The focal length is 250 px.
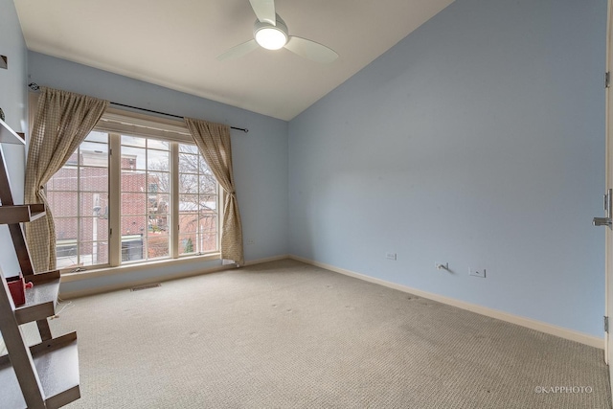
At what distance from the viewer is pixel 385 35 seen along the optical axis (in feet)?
10.1

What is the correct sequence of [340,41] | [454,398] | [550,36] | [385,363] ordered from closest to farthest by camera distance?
[454,398]
[385,363]
[550,36]
[340,41]

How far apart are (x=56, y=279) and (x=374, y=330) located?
7.23 feet

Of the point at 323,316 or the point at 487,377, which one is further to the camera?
the point at 323,316

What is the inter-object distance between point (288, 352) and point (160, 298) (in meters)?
1.89

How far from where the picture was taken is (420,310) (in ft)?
8.61

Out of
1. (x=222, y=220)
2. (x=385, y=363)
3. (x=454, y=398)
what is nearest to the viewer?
(x=454, y=398)

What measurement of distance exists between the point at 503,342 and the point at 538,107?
2022mm

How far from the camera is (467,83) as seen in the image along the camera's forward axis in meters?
2.65

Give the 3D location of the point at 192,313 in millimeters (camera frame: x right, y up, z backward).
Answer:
(-1151, -1098, -2547)

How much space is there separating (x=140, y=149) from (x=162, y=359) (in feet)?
9.17

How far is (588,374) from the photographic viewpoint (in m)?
1.65

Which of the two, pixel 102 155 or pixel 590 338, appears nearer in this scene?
pixel 590 338

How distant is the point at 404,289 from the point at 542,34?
2.85 m

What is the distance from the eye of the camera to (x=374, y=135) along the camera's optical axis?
3.52 m

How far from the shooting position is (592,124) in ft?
6.50

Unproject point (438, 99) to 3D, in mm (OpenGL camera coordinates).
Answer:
(1495, 1196, -2875)

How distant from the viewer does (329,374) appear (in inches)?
65.2

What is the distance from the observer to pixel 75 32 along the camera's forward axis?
2.53 metres

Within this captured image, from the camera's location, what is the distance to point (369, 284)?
3.44 m

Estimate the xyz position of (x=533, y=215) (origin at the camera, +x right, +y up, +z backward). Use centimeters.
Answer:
(202, -10, -226)

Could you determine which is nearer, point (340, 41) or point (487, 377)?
point (487, 377)

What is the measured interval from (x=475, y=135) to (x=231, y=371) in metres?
3.02
